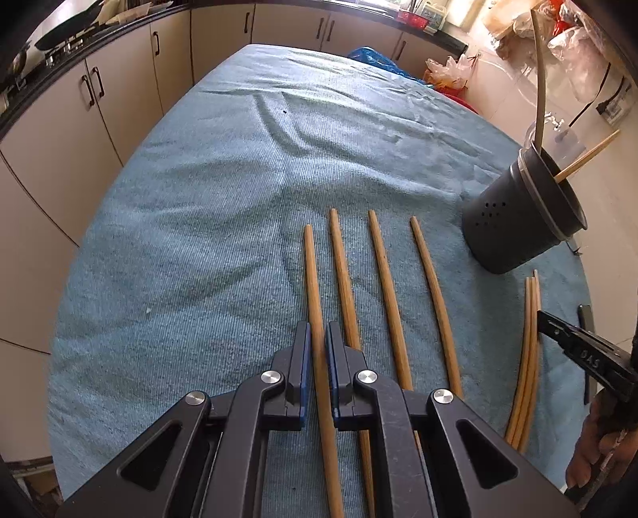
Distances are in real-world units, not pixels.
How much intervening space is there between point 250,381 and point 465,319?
15.5 centimetres

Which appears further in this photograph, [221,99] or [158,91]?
[158,91]

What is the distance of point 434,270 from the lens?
0.17 m

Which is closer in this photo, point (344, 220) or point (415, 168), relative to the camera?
point (344, 220)

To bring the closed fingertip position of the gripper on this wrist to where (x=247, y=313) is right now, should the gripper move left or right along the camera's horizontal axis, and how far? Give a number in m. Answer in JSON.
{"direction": "left", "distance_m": 0.037}

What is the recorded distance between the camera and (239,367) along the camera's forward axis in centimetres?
11.3

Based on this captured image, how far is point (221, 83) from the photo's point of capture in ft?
0.71

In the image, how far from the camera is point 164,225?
0.13 meters

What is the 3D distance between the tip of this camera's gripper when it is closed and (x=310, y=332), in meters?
0.004

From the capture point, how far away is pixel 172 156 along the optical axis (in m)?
0.16

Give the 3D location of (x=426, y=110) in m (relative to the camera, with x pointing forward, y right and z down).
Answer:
(0.290, 0.166, -0.236)

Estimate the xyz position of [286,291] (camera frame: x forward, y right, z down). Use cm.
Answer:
(13.6, -1.7, 1.5)

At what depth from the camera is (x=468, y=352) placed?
145mm

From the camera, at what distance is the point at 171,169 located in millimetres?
152

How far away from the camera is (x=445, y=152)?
242 millimetres

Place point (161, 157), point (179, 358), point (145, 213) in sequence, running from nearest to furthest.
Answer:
point (179, 358)
point (145, 213)
point (161, 157)

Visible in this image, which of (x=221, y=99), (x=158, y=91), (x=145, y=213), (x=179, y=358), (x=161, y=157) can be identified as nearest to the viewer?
(x=179, y=358)

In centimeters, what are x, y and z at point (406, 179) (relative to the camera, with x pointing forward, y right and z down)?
(19.8, 7.9, -7.6)

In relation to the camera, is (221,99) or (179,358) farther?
(221,99)

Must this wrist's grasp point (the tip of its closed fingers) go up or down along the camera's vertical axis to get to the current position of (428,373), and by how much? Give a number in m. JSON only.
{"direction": "down", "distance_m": 0.033}

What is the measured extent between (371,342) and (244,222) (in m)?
0.10

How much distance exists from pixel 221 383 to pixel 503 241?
0.21 meters

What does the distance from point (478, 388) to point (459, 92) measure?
4.165ft

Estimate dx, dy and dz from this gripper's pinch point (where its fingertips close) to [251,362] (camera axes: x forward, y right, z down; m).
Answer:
(-0.015, -0.034, 0.015)

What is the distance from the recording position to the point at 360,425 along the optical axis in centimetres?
6.9

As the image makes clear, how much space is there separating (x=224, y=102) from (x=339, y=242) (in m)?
0.20

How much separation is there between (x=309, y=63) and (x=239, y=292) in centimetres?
35.7
